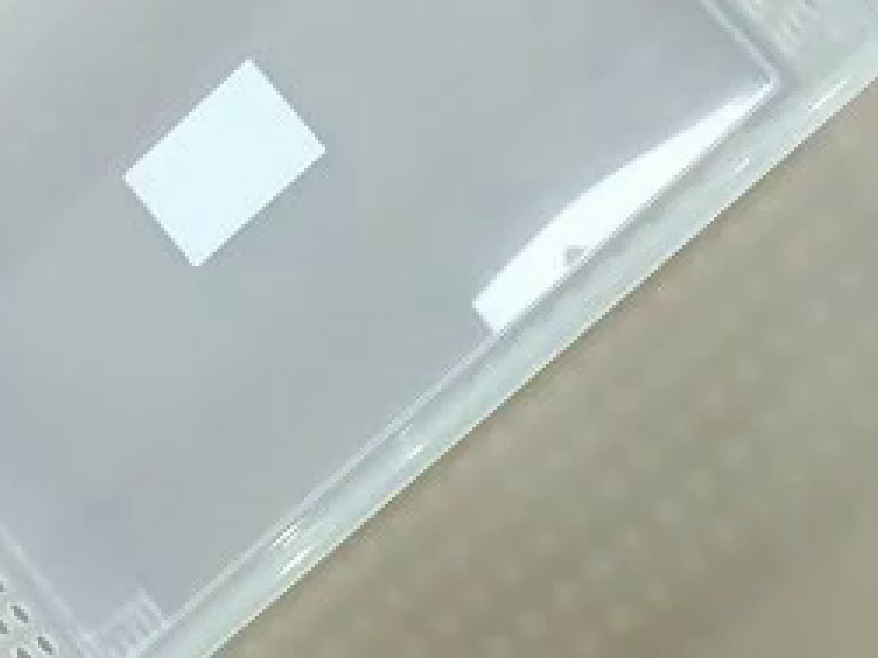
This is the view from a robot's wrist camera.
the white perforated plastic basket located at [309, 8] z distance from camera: 34.0 centimetres
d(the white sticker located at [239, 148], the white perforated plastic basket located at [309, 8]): 4.4 centimetres
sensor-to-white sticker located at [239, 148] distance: 34.7 centimetres
